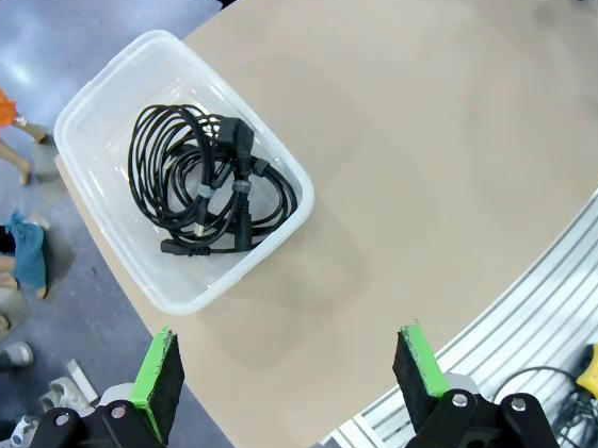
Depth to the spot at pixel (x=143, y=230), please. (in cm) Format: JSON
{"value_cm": 47.9}

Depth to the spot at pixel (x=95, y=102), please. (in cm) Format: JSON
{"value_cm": 46.2}

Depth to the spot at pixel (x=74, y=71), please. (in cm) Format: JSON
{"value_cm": 169.3}

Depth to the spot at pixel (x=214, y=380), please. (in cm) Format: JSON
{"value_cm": 47.1}

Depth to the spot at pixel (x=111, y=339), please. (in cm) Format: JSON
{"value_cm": 140.5}

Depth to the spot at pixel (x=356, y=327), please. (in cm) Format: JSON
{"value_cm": 46.0}

